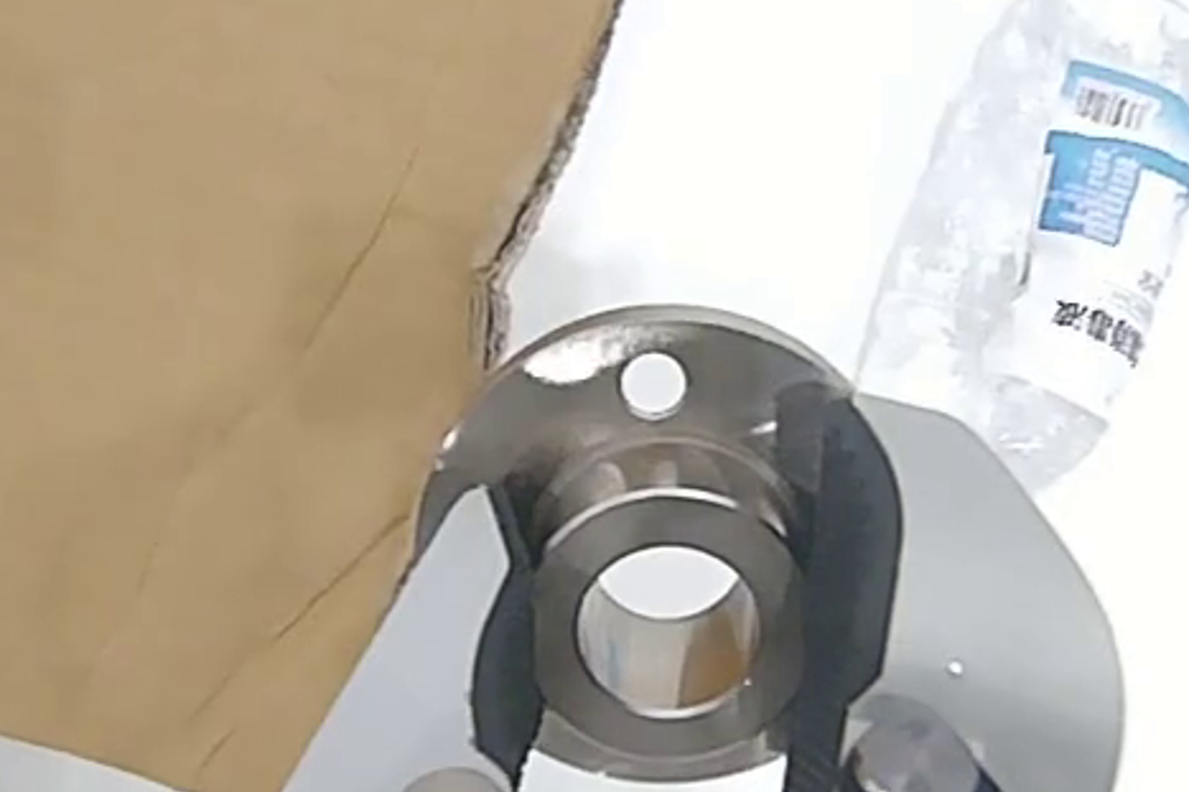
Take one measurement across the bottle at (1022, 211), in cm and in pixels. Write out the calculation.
Physical size ≈ 7.9 cm
Edge pixels: (923, 172), (1170, 269)
Size in pixels = √((1170 − 923)² + (269 − 172)²) = 265 px
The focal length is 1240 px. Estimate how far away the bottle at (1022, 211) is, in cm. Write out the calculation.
Depth = focal length × physical size / size in pixels = 1240 × 7.9 / 265 = 37.0 cm
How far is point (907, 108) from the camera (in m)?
0.40
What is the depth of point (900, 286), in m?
0.38
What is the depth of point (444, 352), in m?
0.21
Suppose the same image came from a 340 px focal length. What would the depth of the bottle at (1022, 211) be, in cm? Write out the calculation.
Depth = focal length × physical size / size in pixels = 340 × 7.9 / 265 = 10.1 cm
